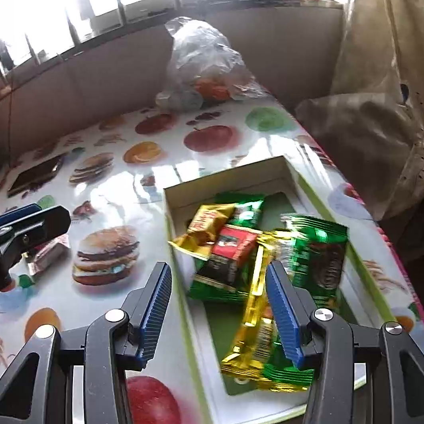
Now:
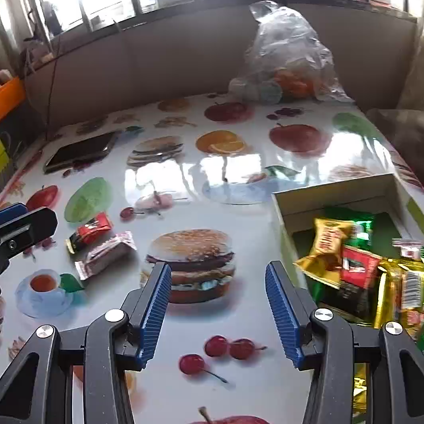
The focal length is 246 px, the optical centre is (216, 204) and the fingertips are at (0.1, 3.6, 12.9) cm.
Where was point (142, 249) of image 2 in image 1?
[74, 247]
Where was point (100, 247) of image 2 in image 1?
[44, 248]
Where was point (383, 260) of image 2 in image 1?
[263, 234]
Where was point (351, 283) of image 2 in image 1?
[220, 255]
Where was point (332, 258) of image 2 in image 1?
[203, 235]
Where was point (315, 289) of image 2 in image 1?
[197, 264]
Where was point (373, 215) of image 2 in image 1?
[265, 196]
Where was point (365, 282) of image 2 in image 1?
[235, 254]
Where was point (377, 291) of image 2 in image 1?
[254, 262]
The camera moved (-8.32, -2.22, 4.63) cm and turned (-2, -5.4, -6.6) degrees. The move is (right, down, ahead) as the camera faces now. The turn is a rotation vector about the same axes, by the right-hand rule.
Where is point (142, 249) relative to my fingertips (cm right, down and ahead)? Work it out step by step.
Same point in image 1: (74, 247)
Lens distortion: too large to triangulate
Estimated depth ≈ 25.1 cm
Right of the camera ≈ -7.9 cm
Down from the camera ≈ 4.7 cm
From the fingertips = (right, down, depth) - fingertips = (-7.9, 4.7, 25.1) - (0.1, 3.6, 12.9) = (-8.0, 1.1, 12.2) cm
Is that point where the fingertips would close? no
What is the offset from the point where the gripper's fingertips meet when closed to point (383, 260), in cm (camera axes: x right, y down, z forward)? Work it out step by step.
Same point in image 1: (263, 234)
Lens distortion: too large to triangulate
Estimated depth ≈ 17.8 cm
Right of the camera ≈ 14.9 cm
Down from the camera ≈ 5.0 cm
From the fingertips = (right, down, depth) - fingertips = (14.9, 5.0, 17.8) - (0.1, 3.6, 12.9) = (14.8, 1.4, 4.9) cm
Is that point where the fingertips would close? no
